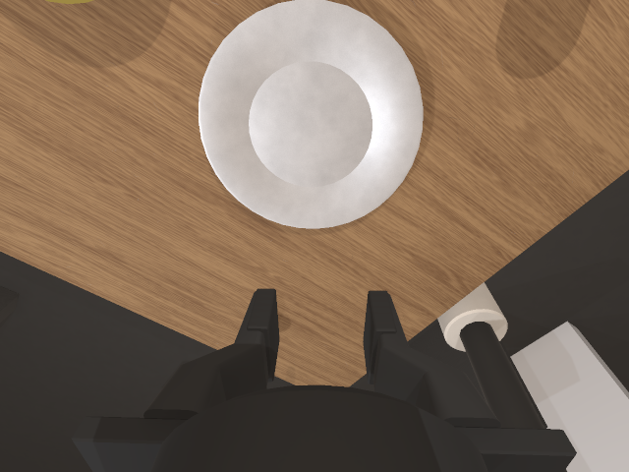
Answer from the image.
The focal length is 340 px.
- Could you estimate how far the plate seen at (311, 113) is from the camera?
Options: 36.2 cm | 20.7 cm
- 36.2 cm
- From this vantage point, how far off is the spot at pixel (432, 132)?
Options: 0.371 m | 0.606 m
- 0.371 m
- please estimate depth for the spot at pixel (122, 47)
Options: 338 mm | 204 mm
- 338 mm
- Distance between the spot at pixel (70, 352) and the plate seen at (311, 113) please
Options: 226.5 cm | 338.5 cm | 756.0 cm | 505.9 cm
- 226.5 cm
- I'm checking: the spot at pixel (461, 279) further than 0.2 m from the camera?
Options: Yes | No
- Yes
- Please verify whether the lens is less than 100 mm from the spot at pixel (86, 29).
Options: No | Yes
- No
